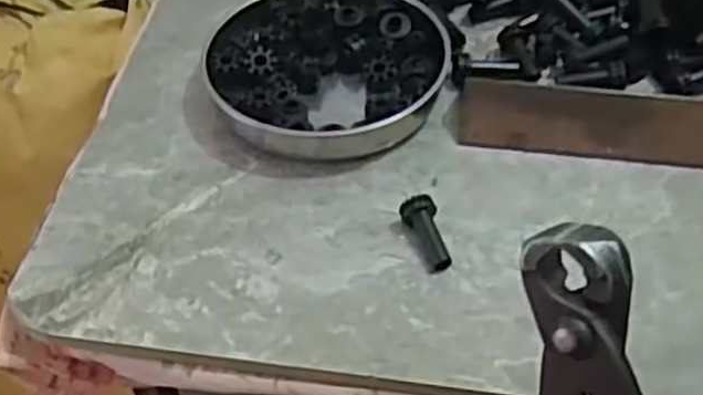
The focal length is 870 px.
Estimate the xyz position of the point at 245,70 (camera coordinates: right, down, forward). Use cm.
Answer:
(-6.0, -7.3, 49.6)

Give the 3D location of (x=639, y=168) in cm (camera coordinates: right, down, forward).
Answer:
(15.2, -1.5, 46.9)

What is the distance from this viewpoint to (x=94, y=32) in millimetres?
880

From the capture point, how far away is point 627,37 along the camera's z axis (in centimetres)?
51.0

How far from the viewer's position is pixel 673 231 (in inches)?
17.19

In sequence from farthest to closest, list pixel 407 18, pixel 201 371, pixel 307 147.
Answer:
pixel 407 18
pixel 307 147
pixel 201 371

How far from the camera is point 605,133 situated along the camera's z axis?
47.1 centimetres

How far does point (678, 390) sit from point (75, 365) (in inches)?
11.30

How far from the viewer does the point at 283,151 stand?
481 mm

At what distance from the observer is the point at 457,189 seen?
464mm

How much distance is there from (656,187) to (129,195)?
0.277 m

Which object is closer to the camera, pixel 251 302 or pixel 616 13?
pixel 251 302

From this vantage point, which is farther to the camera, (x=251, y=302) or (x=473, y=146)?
(x=473, y=146)

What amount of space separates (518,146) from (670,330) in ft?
0.418

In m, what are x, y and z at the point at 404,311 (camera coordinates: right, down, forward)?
(0.024, 0.053, 0.410)

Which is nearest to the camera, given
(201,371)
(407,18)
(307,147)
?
(201,371)

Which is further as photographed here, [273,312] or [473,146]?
[473,146]

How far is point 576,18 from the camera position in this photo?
527mm

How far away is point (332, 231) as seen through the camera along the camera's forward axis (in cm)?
44.4

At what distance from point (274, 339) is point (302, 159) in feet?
0.385

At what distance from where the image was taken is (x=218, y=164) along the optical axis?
0.482 m

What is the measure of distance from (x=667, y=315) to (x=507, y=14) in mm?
224

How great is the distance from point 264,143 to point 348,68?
3.13 inches
